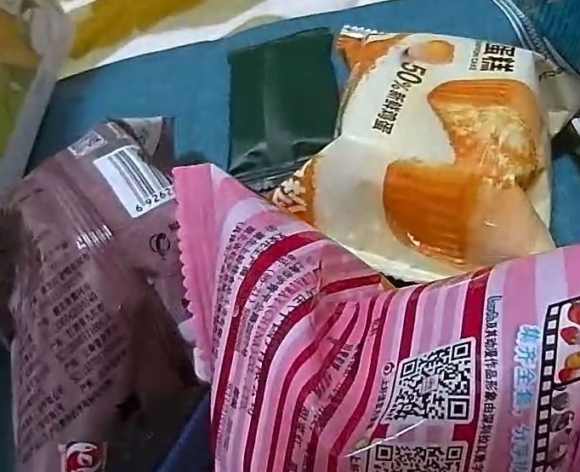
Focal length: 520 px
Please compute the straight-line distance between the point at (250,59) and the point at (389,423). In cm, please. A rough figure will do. Best guess: 21 centimetres.
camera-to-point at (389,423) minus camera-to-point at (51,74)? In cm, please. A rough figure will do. That's about -18 centimetres.
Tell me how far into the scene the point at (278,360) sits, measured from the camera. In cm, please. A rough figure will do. I'd say 9 centimetres.
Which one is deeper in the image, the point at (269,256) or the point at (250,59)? The point at (250,59) sits farther back.
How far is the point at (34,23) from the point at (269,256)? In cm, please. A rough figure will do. 23 centimetres or so.
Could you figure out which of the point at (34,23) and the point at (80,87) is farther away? The point at (80,87), it's more distant.
